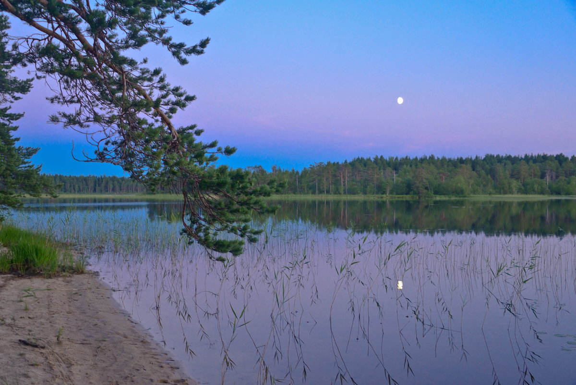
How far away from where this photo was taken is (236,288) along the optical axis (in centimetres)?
865

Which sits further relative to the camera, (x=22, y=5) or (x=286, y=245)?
(x=286, y=245)

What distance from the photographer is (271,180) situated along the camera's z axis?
6070 mm

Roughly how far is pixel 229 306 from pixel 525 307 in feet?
18.3

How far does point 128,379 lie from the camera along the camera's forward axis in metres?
3.95

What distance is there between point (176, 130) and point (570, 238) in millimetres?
15823

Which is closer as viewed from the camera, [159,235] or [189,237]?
[189,237]

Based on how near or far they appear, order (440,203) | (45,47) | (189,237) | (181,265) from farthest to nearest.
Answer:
(440,203), (181,265), (189,237), (45,47)

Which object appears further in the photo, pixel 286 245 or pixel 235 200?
pixel 286 245

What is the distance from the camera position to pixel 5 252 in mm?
8391

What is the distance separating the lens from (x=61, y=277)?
8211 millimetres

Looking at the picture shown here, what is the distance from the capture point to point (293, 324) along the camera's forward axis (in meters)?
6.48

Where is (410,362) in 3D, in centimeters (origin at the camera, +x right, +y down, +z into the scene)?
(164, 227, 520)

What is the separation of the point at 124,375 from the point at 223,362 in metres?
1.36

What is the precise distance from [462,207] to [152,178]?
42.1 meters

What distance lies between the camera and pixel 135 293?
812 centimetres

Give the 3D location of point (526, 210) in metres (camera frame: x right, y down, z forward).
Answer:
(21.46, 1.64, 34.97)

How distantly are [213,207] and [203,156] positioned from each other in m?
0.92

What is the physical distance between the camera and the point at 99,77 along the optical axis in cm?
537

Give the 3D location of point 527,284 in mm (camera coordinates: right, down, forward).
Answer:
(5471, 2096, 8898)

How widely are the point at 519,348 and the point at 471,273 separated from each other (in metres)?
4.60

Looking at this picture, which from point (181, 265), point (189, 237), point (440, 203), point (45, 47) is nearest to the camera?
point (45, 47)

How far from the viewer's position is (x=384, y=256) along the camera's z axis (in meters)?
12.2
